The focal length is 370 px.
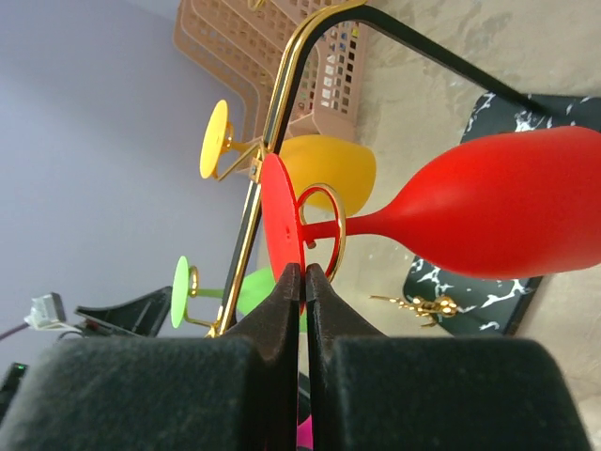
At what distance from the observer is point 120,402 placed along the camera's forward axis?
31mm

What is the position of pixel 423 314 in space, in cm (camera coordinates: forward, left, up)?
(43.8, -13.8, -10.0)

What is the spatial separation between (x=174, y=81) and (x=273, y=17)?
12.40 inches

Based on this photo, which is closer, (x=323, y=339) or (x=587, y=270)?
(x=323, y=339)

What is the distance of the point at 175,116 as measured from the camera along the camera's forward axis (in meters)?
0.843

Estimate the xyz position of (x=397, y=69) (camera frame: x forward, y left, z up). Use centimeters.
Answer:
(56.9, -14.1, 25.1)

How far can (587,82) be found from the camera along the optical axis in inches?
13.40

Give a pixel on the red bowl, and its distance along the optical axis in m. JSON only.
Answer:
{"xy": [507, 202], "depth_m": 0.151}

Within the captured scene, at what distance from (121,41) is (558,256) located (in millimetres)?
905

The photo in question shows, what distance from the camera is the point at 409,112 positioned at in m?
0.533

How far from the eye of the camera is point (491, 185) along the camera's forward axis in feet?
0.503

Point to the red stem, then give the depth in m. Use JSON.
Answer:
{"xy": [362, 224], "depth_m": 0.165}

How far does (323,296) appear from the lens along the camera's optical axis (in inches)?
4.16

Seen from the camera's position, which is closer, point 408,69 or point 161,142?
point 408,69

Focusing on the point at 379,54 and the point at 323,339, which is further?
the point at 379,54

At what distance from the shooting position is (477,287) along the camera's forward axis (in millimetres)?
386

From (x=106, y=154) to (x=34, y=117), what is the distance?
0.138 metres

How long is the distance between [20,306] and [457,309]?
0.777 m

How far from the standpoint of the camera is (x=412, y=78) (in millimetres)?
537
